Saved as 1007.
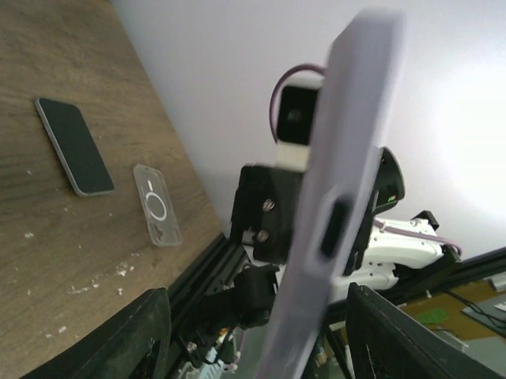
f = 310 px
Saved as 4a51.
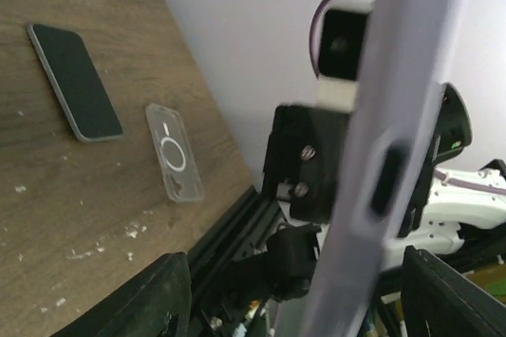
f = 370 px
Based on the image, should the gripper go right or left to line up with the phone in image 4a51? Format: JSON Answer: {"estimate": "left"}
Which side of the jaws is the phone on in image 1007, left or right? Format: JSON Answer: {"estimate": "left"}
